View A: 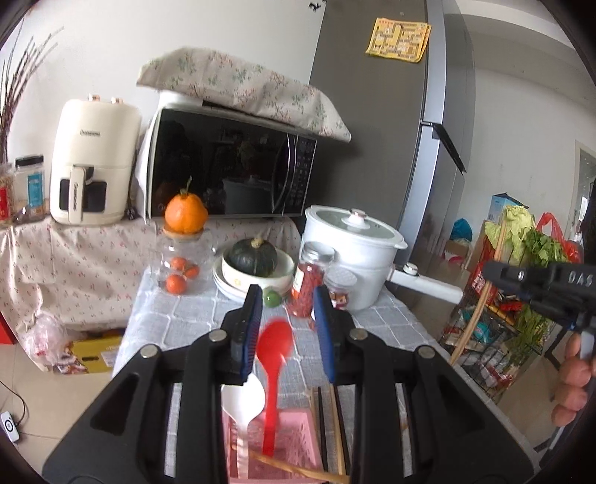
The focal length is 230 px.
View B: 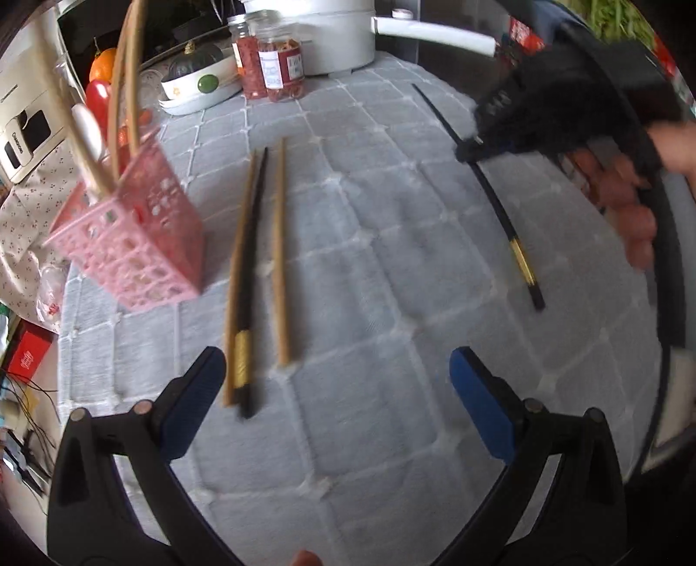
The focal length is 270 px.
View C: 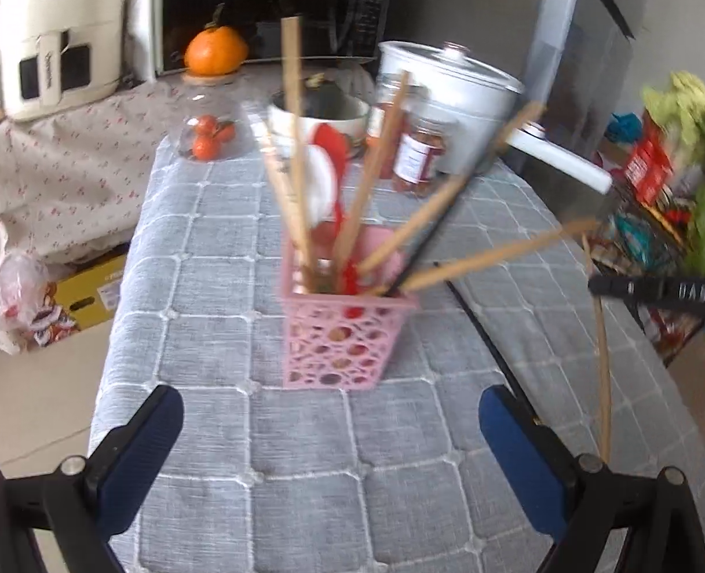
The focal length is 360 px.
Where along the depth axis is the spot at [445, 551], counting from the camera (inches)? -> The z-distance from the camera to the spot at [445, 551] is 6.9 in.
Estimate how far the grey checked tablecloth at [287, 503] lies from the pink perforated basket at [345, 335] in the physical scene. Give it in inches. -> The actual distance between the pink perforated basket at [345, 335] and the grey checked tablecloth at [287, 503] is close to 4.4 in.
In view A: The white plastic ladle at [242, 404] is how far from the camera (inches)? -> The white plastic ladle at [242, 404] is at a depth of 5.5 in.
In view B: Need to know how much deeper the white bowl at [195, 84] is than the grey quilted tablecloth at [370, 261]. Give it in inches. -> The white bowl at [195, 84] is more remote from the camera than the grey quilted tablecloth at [370, 261] by 4.3 in.
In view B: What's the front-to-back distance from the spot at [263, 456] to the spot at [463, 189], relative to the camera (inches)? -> The spot at [463, 189] is farther from the camera than the spot at [263, 456] by 3.0 in.
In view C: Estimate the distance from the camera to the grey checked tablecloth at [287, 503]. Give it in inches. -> The z-distance from the camera to the grey checked tablecloth at [287, 503] is 7.4 in.
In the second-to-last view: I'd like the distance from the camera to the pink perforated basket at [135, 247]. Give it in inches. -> From where the picture was taken, the pink perforated basket at [135, 247] is about 4.3 in away.
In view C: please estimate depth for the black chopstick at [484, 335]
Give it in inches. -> From where the picture was taken, the black chopstick at [484, 335] is about 12.3 in away.
